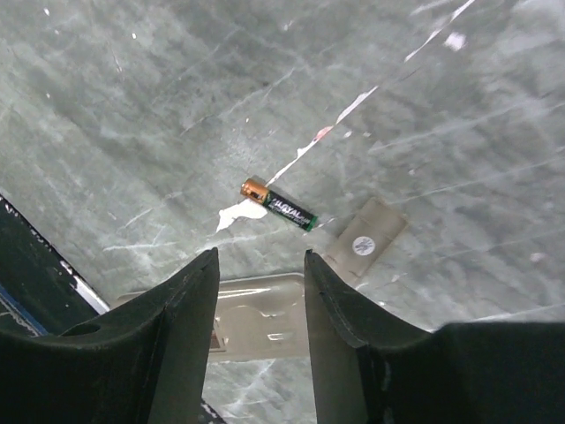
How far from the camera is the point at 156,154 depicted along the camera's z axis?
215 mm

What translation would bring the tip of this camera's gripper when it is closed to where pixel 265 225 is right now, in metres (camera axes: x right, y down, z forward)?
(-0.001, -0.010, 0.066)

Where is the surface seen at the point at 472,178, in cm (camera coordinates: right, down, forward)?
(9.1, -1.6, 18.5)

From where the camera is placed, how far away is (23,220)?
25.1 centimetres

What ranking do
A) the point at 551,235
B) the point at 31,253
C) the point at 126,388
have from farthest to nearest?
the point at 31,253, the point at 551,235, the point at 126,388

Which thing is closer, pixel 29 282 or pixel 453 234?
pixel 453 234

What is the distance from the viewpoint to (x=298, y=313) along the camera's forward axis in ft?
0.670

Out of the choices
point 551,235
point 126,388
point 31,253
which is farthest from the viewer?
point 31,253

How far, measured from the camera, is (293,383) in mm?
247

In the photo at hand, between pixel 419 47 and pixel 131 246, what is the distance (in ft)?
0.640

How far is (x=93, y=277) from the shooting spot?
25.4 cm

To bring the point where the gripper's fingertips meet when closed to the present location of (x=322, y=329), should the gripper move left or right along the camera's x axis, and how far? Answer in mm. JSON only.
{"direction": "right", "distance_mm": 18}

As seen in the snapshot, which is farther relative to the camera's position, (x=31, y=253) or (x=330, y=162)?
(x=31, y=253)

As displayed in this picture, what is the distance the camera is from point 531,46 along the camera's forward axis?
163 millimetres

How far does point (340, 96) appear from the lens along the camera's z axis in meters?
0.185

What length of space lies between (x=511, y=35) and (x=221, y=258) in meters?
0.181

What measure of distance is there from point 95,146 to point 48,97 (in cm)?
3.9

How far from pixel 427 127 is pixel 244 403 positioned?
21.1cm

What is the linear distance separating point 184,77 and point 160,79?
0.047 feet

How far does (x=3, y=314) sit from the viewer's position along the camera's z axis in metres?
0.273

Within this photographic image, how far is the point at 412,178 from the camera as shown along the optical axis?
19.1 centimetres

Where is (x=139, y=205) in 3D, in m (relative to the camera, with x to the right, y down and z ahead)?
(-0.087, -0.004, 0.229)

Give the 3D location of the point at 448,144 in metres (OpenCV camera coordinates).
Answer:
(0.078, -0.032, 0.182)

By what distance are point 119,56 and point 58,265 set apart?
0.482ft

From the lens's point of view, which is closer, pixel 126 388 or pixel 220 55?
pixel 126 388

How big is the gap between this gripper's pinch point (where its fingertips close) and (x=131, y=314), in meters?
0.071

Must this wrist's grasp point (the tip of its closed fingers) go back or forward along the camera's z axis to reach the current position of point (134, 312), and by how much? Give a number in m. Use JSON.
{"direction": "back", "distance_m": 0.065}
